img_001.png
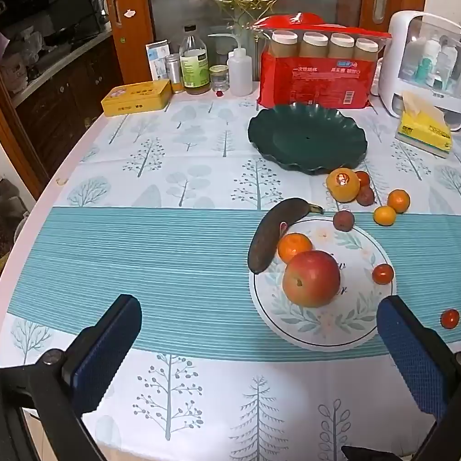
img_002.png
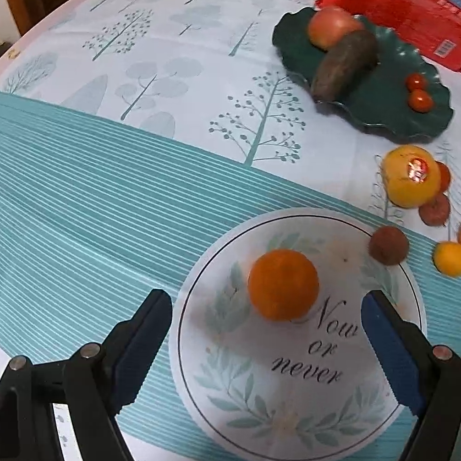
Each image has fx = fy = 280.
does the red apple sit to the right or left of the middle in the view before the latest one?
right

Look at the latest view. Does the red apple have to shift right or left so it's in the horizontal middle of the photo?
left

